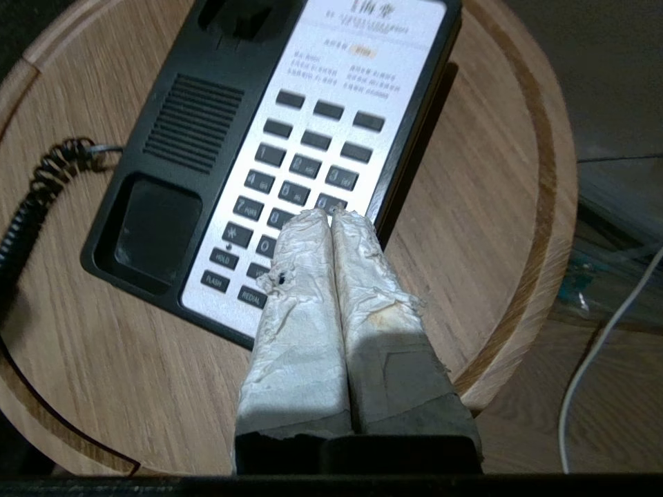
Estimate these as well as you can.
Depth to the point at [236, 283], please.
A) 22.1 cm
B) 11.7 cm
A

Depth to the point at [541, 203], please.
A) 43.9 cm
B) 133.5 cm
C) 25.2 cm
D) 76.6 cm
C

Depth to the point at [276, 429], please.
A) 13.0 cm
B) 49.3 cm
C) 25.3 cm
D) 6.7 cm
D

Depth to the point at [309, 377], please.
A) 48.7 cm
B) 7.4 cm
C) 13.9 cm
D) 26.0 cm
B

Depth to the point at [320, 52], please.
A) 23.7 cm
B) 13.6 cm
A

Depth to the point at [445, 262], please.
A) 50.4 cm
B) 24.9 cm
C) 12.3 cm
B

